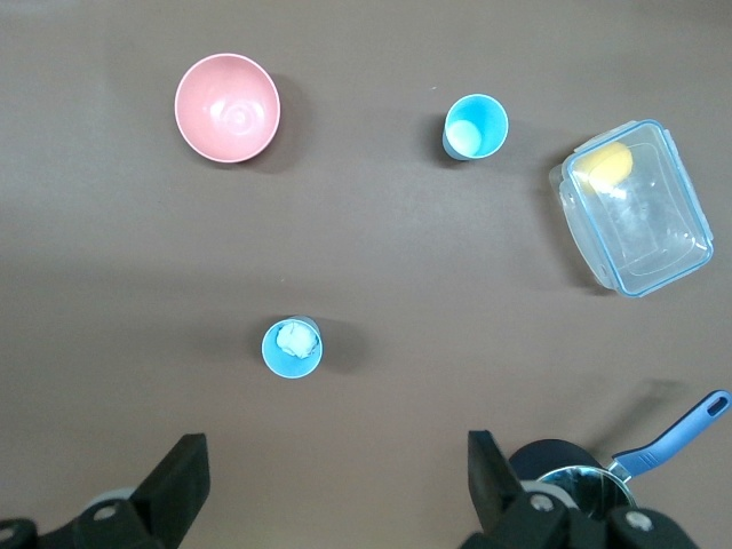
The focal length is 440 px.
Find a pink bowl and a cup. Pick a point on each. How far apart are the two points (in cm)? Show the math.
Pink bowl: pixel (227, 97), depth ≈ 58.7 cm
Cup: pixel (476, 122), depth ≈ 59.1 cm
Gap across the image ≈ 33.4 cm
Depth gap = 59.1 - 58.7 = 0.4 cm
Distance = √(gap across the image² + depth gap²) = √(33.4² + 0.4²) = 33.4 cm
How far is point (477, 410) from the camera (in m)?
0.650
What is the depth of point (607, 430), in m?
0.655
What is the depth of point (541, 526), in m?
0.095
